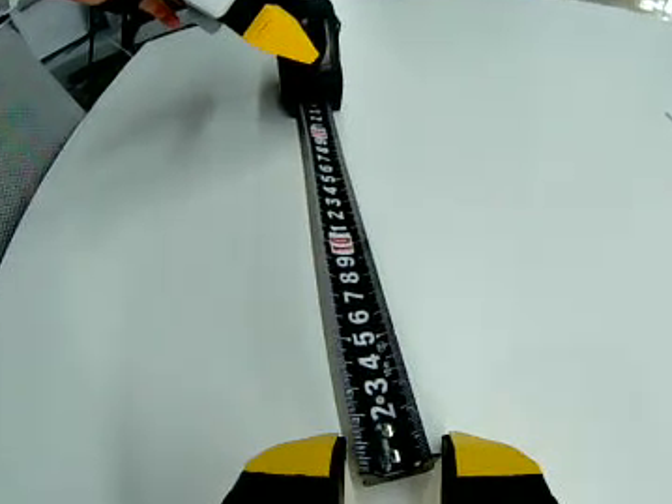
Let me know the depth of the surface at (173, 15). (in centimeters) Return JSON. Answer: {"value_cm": 24.8}
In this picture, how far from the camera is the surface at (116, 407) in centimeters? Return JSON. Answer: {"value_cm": 14.1}
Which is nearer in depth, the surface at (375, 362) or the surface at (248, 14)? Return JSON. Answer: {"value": "surface at (375, 362)"}
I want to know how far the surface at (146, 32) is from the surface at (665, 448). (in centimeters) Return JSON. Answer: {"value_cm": 120.7}
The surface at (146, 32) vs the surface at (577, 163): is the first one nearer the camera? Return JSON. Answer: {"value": false}
